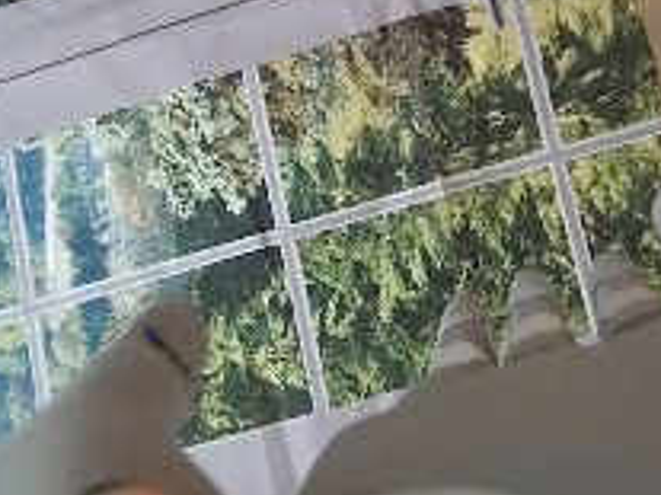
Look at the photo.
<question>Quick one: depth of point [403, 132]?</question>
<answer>Approx. 497mm.</answer>
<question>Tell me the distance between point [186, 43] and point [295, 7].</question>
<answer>Approx. 85mm.</answer>
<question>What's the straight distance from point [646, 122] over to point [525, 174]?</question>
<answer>Approx. 91mm.</answer>
